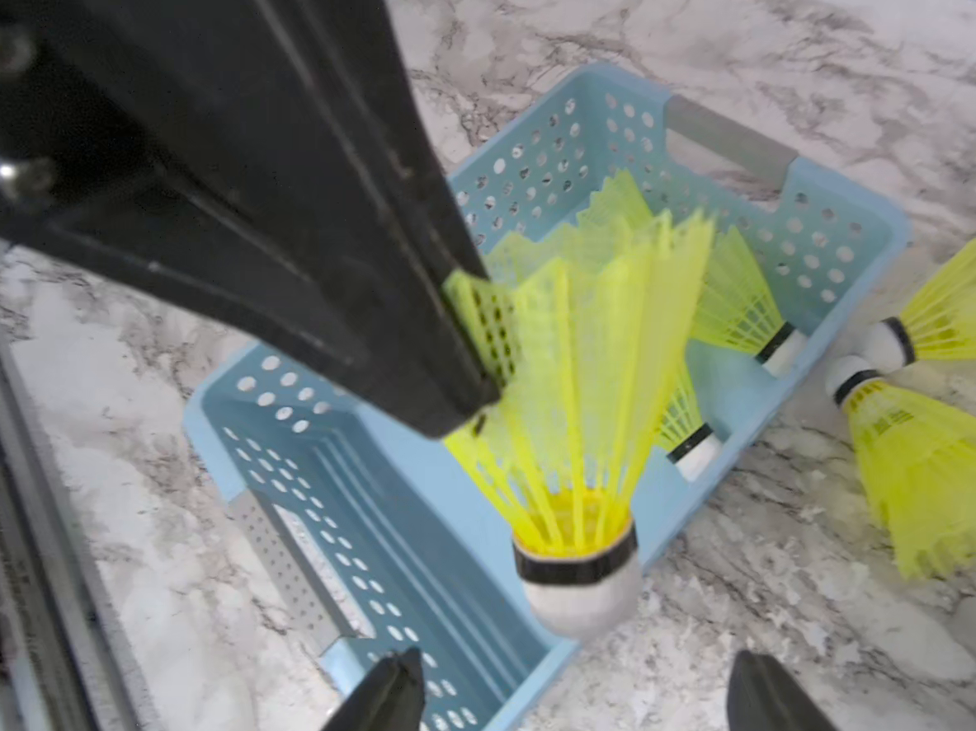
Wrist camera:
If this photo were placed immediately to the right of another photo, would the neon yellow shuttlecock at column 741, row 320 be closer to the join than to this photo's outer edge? No.
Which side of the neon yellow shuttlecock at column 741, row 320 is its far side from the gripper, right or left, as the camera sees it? Right.
